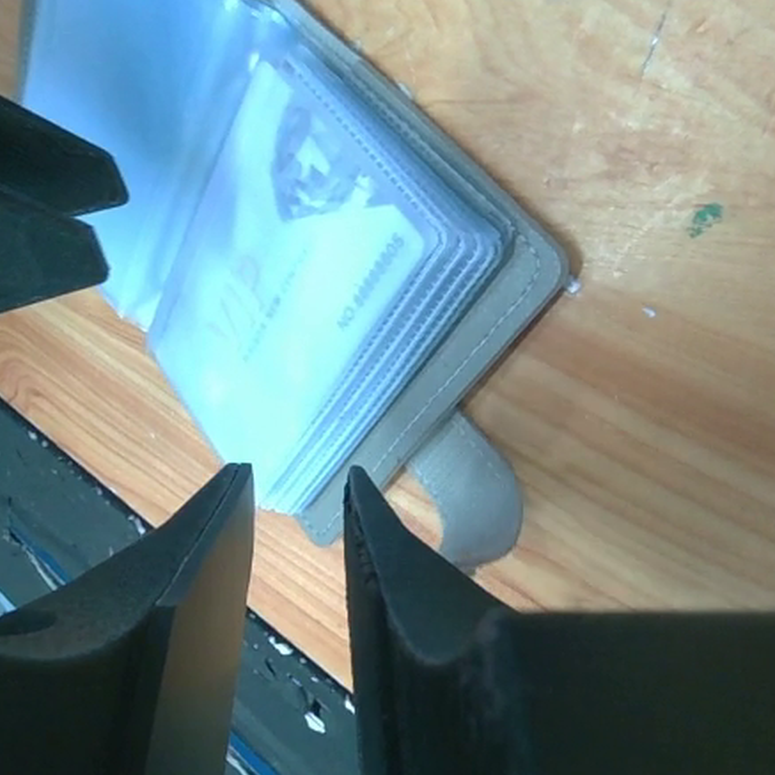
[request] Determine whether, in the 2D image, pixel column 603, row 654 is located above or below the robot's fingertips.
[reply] In the 2D image, pixel column 603, row 654 is below the robot's fingertips.
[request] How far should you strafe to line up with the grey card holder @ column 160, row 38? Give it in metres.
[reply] My estimate is 0.030 m to the left.
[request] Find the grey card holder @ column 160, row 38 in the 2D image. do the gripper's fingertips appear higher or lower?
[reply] The gripper's fingertips are lower in the 2D image.
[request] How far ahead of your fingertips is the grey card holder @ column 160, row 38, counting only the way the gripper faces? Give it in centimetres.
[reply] Around 8.7 cm forward.
